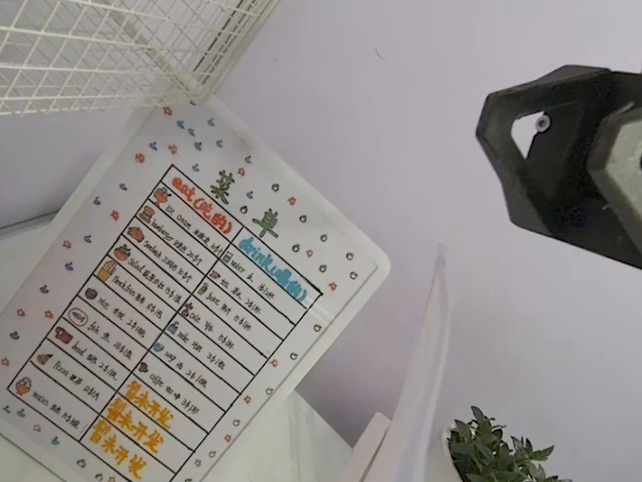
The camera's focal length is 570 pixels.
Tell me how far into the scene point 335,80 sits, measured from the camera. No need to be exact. 78 cm
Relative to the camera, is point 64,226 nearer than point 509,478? Yes
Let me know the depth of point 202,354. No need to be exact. 46 cm
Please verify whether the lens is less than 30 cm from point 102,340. No
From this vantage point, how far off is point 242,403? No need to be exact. 47 cm
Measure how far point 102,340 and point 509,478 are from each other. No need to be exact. 46 cm
